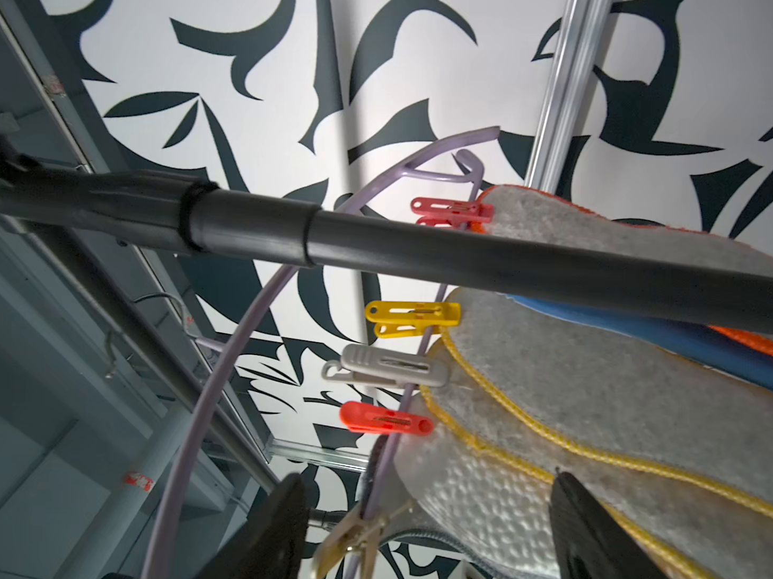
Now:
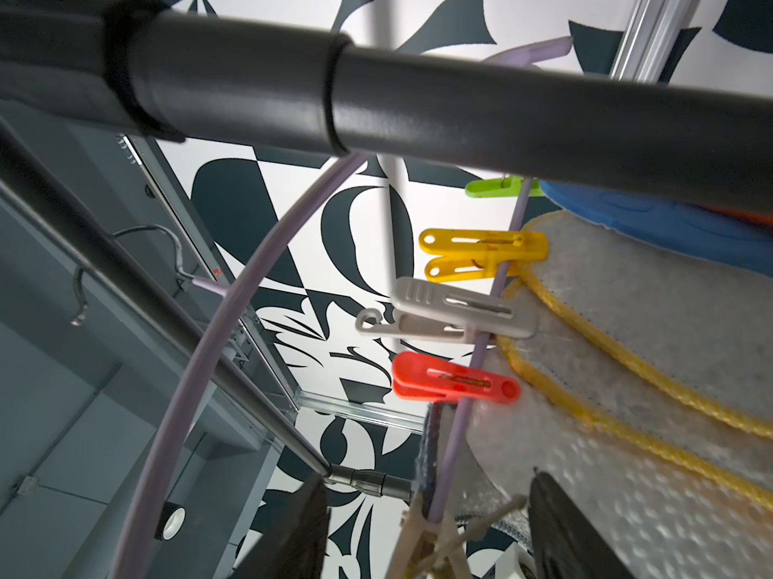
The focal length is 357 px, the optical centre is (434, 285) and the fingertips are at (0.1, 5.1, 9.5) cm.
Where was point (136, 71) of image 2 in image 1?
[195, 225]
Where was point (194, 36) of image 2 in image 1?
[228, 205]
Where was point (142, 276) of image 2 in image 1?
[155, 335]
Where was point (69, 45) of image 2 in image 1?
[158, 213]
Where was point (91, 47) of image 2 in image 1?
[171, 214]
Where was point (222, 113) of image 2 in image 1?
[243, 248]
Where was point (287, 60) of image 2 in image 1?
[281, 219]
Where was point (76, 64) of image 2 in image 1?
[161, 223]
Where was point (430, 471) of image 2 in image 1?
[367, 485]
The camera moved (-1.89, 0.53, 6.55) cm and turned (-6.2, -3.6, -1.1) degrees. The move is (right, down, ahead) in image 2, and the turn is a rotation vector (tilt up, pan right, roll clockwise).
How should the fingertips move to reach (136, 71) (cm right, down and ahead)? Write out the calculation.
Match in image 1: (195, 225)
Lens distortion: small
Without the rotation = (195, 225) rotated by (6.2, 3.6, 1.1) degrees = (222, 183)
Shift in y = 183 - 71 = 112 px
Pixels from centre = 183 - 285 = -102 px
Depth = (focal length × move down - pixels from centre × move ahead) / shift = (357 × 0.53 - (-102) × 6.55) / 112 = (189.21 - (-668.1)) / 112 = 857.31 / 112 = 7.7 cm
Right of the camera ≈ -6.4 cm
Down from the camera ≈ -4.3 cm
From the fingertips = (right, down, depth) - fingertips = (-6.4, -4.3, 7.7) - (0.1, 5.1, 9.5) = (-6.5, -9.4, -1.8) cm
If I closed now, would that point be between the fingertips? no
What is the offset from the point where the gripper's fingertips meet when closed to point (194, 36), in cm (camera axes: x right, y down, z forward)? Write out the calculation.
Match in image 1: (228, 205)
Lens distortion: small
Without the rotation = (228, 205) rotated by (6.2, 3.6, 1.1) degrees = (253, 163)
Shift in y = 163 - 36 = 127 px
Pixels from centre = 163 - 285 = -122 px
Depth = (focal length × move down - pixels from centre × move ahead) / shift = (357 × 0.53 - (-122) × 6.55) / 127 = (189.21 - (-799.1)) / 127 = 988.31 / 127 = 7.8 cm
Right of the camera ≈ -5.2 cm
Down from the camera ≈ -5.1 cm
From the fingertips = (right, down, depth) - fingertips = (-5.2, -5.1, 7.8) - (0.1, 5.1, 9.5) = (-5.3, -10.2, -1.7) cm
If I closed now, would that point be between the fingertips? no
